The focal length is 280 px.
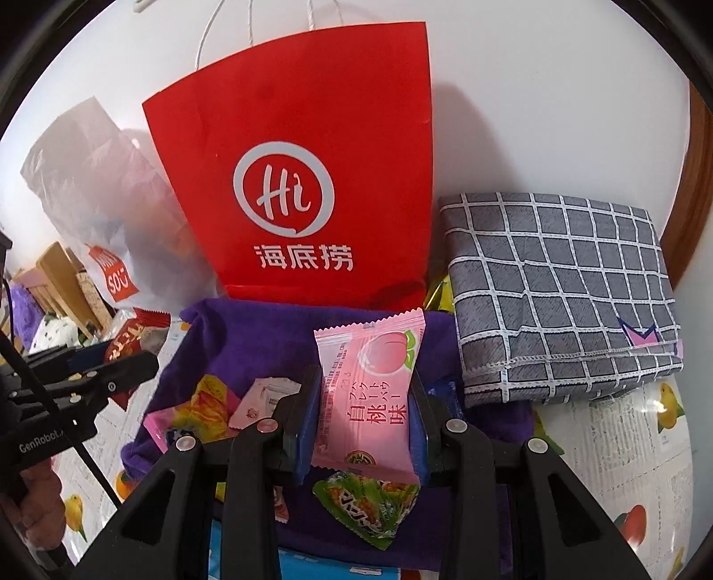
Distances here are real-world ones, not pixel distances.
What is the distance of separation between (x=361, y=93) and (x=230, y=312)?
256 mm

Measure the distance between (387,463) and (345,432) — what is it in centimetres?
1.9

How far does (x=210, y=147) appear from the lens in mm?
162

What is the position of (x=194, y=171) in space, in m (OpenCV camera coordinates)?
(-0.140, -0.111, 0.178)

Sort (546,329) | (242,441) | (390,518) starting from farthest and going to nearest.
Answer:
(546,329) → (390,518) → (242,441)

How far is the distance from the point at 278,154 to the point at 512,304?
0.22 meters

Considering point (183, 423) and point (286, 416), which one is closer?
point (286, 416)

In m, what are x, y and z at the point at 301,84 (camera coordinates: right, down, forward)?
(-0.038, -0.137, 0.129)

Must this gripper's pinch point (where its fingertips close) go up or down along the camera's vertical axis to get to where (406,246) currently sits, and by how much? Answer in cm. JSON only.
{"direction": "up", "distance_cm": 8.3}

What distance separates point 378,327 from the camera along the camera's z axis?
12.4 centimetres

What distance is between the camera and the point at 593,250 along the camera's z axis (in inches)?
9.32

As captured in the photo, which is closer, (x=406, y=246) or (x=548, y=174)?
(x=406, y=246)

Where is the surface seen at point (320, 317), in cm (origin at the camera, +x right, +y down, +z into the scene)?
(-4.1, 1.4, 26.9)

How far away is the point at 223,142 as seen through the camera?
0.16 metres

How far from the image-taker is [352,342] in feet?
0.40

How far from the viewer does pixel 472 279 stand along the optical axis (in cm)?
23.2

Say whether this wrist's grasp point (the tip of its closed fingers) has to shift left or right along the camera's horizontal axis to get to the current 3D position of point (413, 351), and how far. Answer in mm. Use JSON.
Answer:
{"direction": "right", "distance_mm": 20}

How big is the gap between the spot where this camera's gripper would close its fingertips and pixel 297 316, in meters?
0.16

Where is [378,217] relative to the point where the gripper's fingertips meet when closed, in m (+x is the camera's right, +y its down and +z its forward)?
(0.011, -0.102, 0.071)

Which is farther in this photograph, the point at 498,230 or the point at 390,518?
the point at 498,230

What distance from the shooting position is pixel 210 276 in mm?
304

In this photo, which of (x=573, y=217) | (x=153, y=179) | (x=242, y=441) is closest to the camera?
(x=242, y=441)

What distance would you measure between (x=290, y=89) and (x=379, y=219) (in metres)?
0.12

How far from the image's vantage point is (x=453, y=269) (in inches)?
9.72

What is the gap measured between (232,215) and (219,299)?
0.389 feet

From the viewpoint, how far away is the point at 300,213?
204 millimetres

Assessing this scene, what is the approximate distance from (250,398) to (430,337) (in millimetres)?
170
